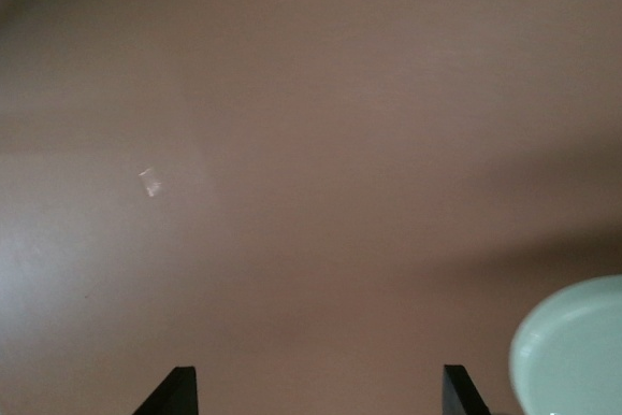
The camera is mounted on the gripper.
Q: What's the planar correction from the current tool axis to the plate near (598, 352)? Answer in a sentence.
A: Shift 19.8 cm right and 5.0 cm down.
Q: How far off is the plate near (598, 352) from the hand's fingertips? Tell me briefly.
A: Around 24.8 cm to the plate near (598, 352).
